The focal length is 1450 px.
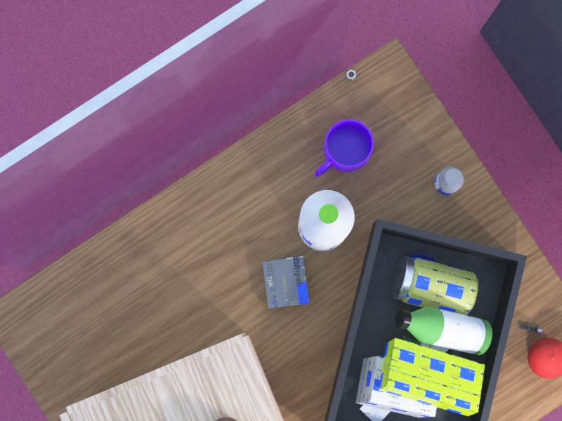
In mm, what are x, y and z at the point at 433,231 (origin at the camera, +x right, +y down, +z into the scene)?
(269, 38, 2559)

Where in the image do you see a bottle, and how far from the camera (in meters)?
(447, 329), 2.406 meters

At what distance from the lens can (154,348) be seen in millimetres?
2544

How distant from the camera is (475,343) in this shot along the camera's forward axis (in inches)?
95.98

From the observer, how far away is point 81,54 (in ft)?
11.542

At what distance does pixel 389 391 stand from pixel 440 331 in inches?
5.15

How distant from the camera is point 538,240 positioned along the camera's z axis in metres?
3.484

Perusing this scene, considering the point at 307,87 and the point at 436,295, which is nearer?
the point at 436,295

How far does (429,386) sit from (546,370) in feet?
0.755

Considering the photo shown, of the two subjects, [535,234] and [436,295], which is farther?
[535,234]

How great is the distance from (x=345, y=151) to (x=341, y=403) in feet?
1.463

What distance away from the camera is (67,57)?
3517 mm

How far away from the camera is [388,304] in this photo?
2547mm

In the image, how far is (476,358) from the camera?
2.540 m

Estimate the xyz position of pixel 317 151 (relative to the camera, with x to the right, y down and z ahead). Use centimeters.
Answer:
(6.6, -10.6, 257.0)

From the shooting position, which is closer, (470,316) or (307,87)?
(470,316)

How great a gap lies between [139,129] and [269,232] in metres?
0.333

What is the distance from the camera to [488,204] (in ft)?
8.409
